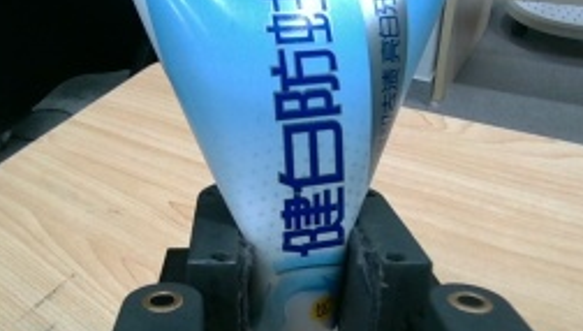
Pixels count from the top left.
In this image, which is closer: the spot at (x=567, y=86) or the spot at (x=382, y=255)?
The spot at (x=382, y=255).

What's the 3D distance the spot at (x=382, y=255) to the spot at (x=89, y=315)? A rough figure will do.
roughly 24 cm

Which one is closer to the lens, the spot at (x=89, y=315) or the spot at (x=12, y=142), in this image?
The spot at (x=89, y=315) is in front.

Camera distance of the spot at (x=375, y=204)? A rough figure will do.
I'd say 9 cm.

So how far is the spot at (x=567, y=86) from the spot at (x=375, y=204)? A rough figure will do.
That's roughly 170 cm.

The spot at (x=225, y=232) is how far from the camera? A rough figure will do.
8 cm or so.

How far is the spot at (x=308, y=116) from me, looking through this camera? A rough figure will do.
Maybe 7 cm.

